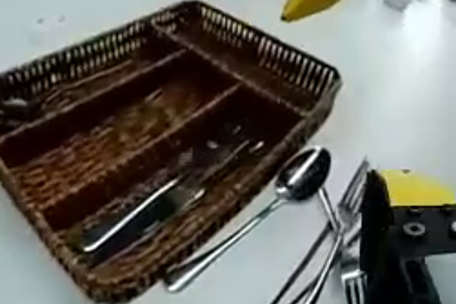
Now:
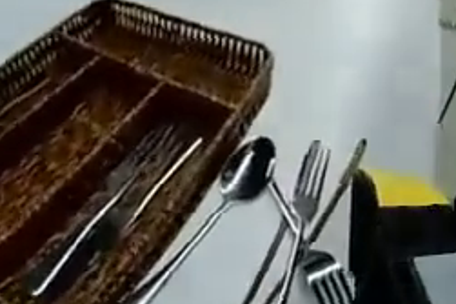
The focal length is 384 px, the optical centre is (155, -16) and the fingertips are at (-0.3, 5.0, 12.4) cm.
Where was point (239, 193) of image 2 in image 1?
[293, 194]
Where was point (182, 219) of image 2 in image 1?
[238, 207]
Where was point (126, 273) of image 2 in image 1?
[177, 247]
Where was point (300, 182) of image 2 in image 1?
[347, 194]
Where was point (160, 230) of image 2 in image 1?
[217, 213]
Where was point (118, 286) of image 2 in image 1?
[168, 257]
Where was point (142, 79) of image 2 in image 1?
[223, 77]
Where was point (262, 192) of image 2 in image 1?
[313, 196]
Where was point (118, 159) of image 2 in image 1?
[189, 143]
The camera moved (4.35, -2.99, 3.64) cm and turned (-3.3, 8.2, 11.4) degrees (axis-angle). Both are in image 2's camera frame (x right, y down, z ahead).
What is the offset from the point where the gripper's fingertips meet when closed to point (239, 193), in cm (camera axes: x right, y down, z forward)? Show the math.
In image 1: (293, 194)
Lens distortion: noticeable, but triangulation still works here
Corrected for the turn = (293, 194) rotated by (3.3, -8.2, -11.4) degrees = (264, 134)
Parallax in y = 134 − 193 = -59 px
Pixels from centre = 134 − (-16) = 150 px
Depth = (focal length × move down − pixels from centre × move ahead) ÷ parallax = (384 × (-2.99) − 150 × 3.64) ÷ (-59) = (-1148.16 − 546) ÷ (-59) = -1694.16 ÷ (-59) = 28.7 cm
Right of the camera ≈ 7.2 cm
Down from the camera ≈ 17.7 cm
From the fingertips = (right, down, depth) − fingertips = (7.2, 17.7, 28.7) − (-0.3, 5.0, 12.4) = (7.5, 12.7, 16.3) cm
Between the fingers? no
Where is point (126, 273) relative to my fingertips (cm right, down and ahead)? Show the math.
In image 1: (177, 247)
Lens distortion: too large to triangulate
Estimated depth ≈ 20.9 cm
Right of the camera ≈ -2.0 cm
Down from the camera ≈ 19.9 cm
From the fingertips = (right, down, depth) − fingertips = (-2.0, 19.9, 20.9) − (-0.3, 5.0, 12.4) = (-1.7, 14.9, 8.5) cm
Between the fingers? no
